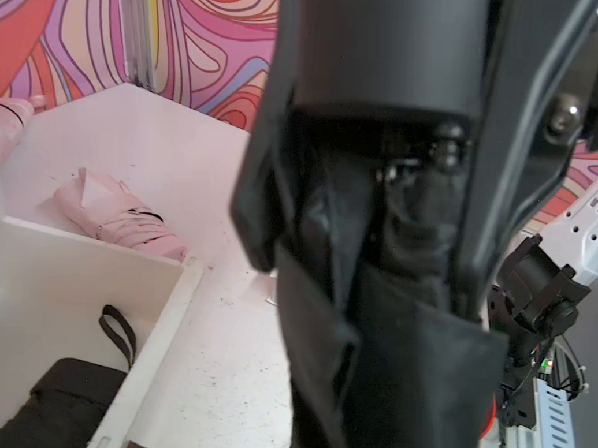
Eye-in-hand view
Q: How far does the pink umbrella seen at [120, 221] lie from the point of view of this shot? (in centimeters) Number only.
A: 48.7
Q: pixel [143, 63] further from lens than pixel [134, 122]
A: yes
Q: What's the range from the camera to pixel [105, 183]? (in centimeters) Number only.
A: 51.4
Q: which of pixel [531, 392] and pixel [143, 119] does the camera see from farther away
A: pixel [143, 119]
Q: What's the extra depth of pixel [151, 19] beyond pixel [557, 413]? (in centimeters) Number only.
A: 42.4
